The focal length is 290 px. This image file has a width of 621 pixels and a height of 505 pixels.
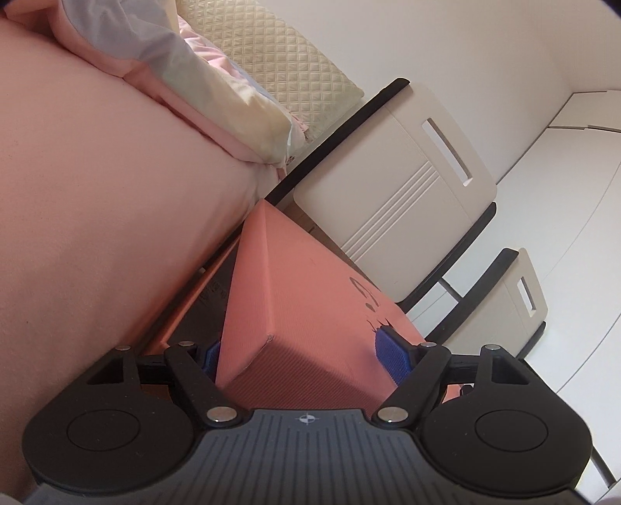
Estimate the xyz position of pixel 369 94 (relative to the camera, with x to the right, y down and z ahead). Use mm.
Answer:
(289, -770, 1157)

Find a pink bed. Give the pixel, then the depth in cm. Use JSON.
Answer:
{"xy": [97, 202], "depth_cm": 9.2}

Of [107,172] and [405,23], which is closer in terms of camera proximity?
[107,172]

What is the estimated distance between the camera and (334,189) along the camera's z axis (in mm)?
464

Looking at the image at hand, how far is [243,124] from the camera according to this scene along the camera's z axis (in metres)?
0.320

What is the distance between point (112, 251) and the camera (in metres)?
0.095

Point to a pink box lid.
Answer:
(307, 311)

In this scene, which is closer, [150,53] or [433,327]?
[150,53]

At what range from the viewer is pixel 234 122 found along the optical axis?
0.302 meters

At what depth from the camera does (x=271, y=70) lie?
3.320 ft

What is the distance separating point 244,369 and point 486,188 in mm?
584

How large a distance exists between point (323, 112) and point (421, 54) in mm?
631

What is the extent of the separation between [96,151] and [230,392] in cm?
12.3

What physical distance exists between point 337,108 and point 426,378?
124.5 cm

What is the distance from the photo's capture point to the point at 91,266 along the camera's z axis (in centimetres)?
8.1

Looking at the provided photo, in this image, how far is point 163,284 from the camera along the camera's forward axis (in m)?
0.141

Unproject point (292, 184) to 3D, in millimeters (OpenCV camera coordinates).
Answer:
(-22, -122, 449)

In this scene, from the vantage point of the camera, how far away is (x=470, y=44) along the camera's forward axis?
3.426 ft

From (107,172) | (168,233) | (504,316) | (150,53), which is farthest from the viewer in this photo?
(504,316)
